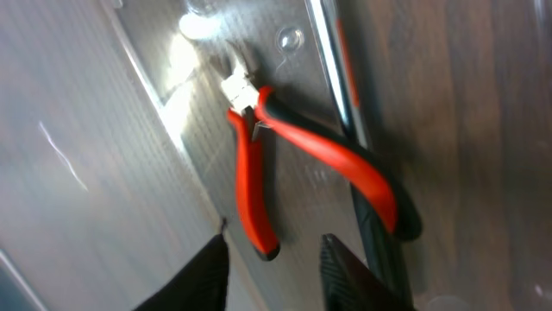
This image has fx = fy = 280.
How far from the tips of my gripper is the pliers near [257, 107]? Answer: about 2.3 in
